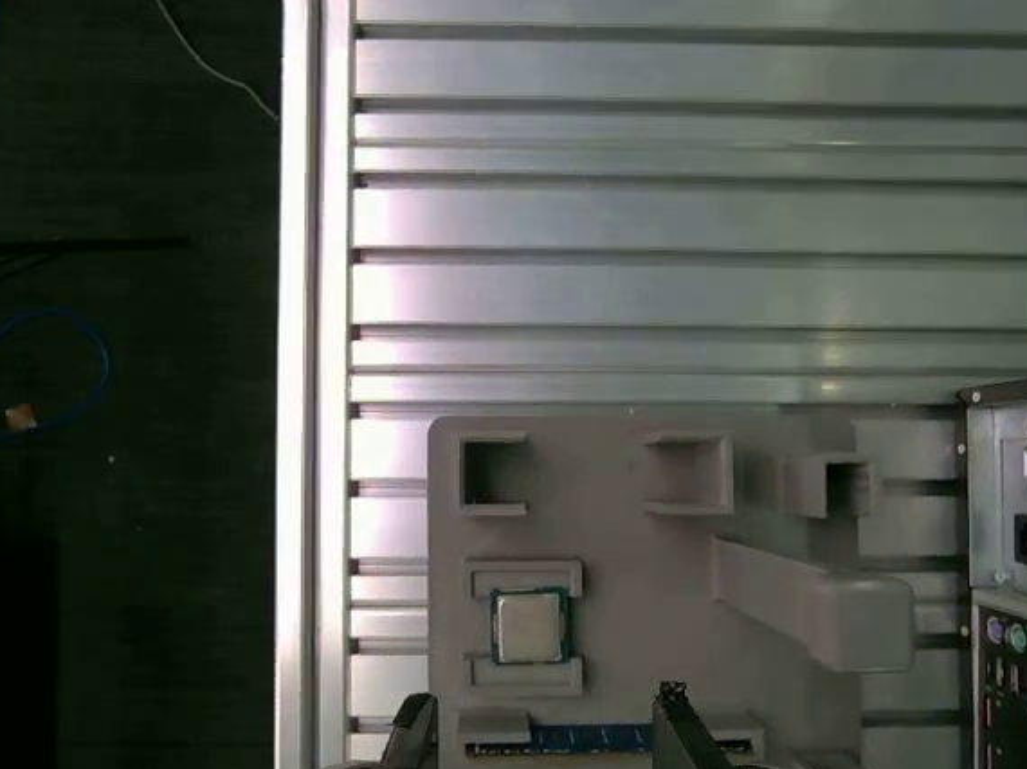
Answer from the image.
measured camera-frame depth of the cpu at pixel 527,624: 34.1 centimeters
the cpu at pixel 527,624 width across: 3.8 centimeters
